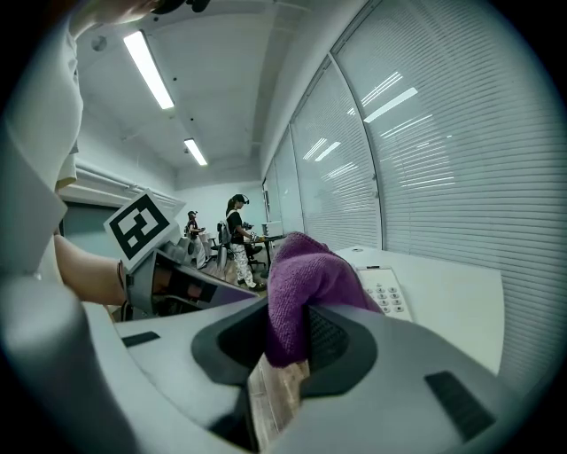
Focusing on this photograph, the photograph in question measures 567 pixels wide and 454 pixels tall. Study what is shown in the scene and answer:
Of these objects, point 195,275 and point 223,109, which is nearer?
point 195,275

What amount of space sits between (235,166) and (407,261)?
5.069 metres

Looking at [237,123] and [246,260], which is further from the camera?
[237,123]

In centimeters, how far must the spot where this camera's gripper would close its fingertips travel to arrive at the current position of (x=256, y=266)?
311.9

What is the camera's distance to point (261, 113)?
2.517 meters

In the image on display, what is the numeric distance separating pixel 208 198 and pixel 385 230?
15.896 ft

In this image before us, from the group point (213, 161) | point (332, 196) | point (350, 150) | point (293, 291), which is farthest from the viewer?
point (213, 161)

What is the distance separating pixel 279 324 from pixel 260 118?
379.4 centimetres

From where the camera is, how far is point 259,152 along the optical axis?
4.221 meters

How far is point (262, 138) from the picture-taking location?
3.386m

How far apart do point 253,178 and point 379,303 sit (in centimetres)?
490.2

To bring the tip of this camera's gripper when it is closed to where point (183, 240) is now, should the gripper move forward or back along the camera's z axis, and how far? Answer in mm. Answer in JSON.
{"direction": "forward", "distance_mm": 43}

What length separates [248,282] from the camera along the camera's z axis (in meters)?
2.106

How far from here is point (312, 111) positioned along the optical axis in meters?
1.093

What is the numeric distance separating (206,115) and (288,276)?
11.891 ft

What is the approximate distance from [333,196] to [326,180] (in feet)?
0.580

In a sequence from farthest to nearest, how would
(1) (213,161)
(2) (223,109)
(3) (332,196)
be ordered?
(1) (213,161) → (2) (223,109) → (3) (332,196)

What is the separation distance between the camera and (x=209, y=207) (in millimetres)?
4172

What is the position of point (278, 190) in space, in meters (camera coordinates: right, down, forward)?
(-0.144, -0.795, 2.685)

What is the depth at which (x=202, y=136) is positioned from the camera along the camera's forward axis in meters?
2.754

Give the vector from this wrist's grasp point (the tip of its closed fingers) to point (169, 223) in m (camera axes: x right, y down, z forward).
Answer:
(-0.104, -0.059, -0.002)

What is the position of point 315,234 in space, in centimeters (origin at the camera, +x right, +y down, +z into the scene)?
(33.7, 6.3, 147.5)

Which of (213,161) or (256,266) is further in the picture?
(213,161)

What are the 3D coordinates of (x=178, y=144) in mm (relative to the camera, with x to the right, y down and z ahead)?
(-2758, -2186, 2554)

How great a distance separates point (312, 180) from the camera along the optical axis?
54.12 inches

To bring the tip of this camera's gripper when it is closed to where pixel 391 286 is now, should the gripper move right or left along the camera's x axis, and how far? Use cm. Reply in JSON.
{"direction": "right", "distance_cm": 25.5}

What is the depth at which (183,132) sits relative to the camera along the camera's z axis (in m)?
2.246
